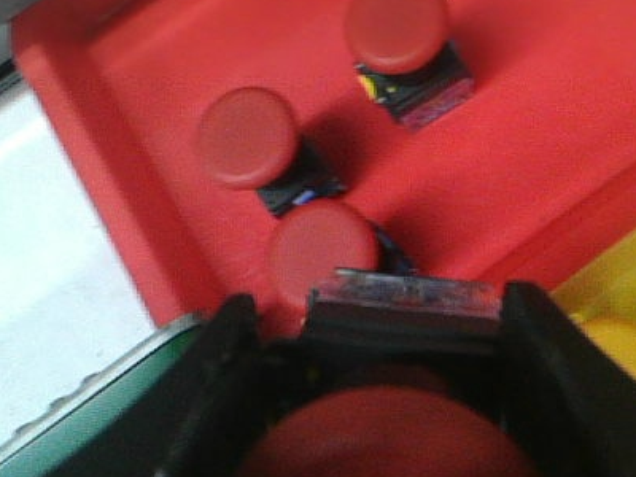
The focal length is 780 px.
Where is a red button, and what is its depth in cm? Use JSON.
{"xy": [398, 18], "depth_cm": 28.0}
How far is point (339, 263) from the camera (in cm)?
25.7
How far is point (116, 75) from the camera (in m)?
0.383
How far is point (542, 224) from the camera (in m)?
0.319
